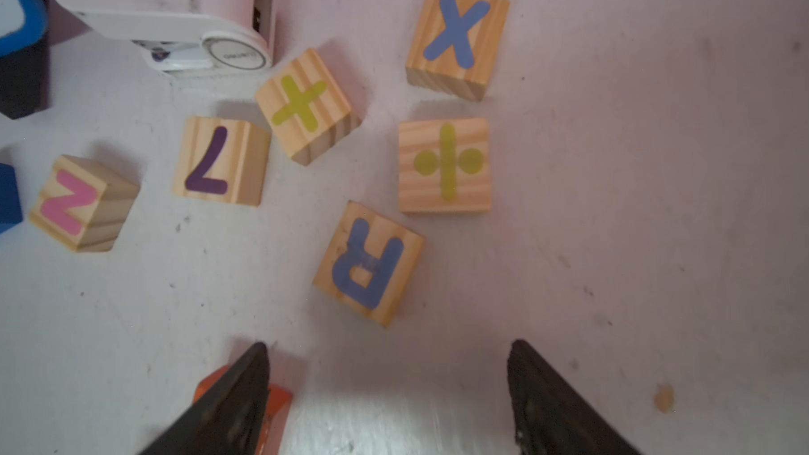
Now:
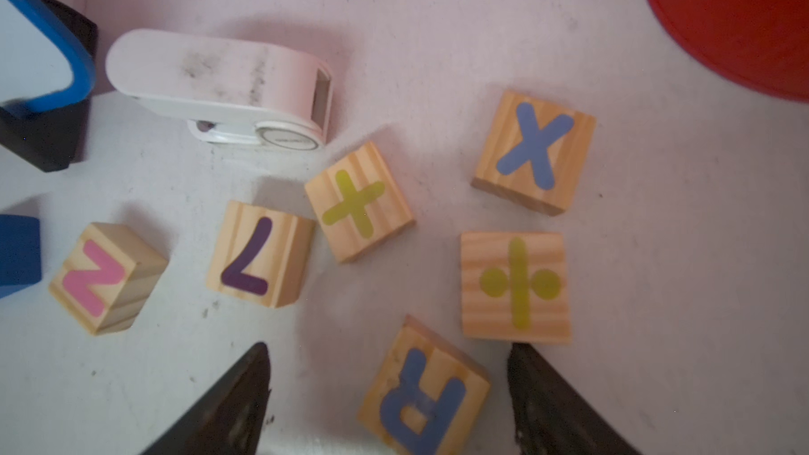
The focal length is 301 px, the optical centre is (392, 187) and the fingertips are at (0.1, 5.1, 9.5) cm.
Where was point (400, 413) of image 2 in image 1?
[349, 273]
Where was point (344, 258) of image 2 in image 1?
[294, 153]
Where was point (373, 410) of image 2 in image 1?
[326, 274]
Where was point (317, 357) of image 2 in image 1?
[280, 250]
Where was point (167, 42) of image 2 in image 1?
out of view
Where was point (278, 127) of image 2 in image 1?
[222, 36]
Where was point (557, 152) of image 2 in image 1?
[476, 34]
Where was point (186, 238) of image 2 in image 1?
[154, 165]
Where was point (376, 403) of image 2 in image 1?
[329, 268]
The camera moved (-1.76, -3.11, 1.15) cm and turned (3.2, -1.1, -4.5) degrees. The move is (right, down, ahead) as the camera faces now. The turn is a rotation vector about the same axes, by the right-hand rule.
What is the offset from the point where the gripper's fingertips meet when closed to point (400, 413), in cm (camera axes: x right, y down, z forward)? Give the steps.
In image 1: (349, 273)
Lens distortion: small
Corrected for the turn = (349, 273) rotated by (-3.2, 1.1, 4.5) degrees = (347, 288)
Shift in y = 288 − 413 = -125 px
Pixels from centre = 288 − 187 = 101 px
Depth = (focal length × move down − pixels from centre × move ahead) / shift = (301 × (-3.11) − 101 × 1.15) / (-125) = (-936.11 − 116.15) / (-125) = -1052.26 / (-125) = 8.4 cm
Right of the camera ≈ 0.2 cm
Down from the camera ≈ 5.9 cm
From the fingertips = (right, down, depth) − fingertips = (0.2, 5.9, 8.4) − (0.1, 5.1, 9.5) = (0.1, 0.8, -1.1) cm
Would closing now pinch that exact spot? yes
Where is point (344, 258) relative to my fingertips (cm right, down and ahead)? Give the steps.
In image 1: (294, 153)
Lens distortion: small
Corrected for the turn = (294, 153) rotated by (-3.2, 1.1, 4.5) degrees = (303, 163)
Shift in y = 163 − 258 = -95 px
Pixels from centre = 163 − 187 = -24 px
Depth = (focal length × move down − pixels from centre × move ahead) / shift = (301 × (-3.11) − (-24) × 1.15) / (-95) = (-936.11 − (-27.6)) / (-95) = -908.51 / (-95) = 9.6 cm
Right of the camera ≈ -1.5 cm
Down from the camera ≈ 2.1 cm
From the fingertips = (right, down, depth) − fingertips = (-1.5, 2.1, 9.6) − (0.1, 5.1, 9.5) = (-1.6, -3.0, 0.1) cm
Would closing now pinch that exact spot? no
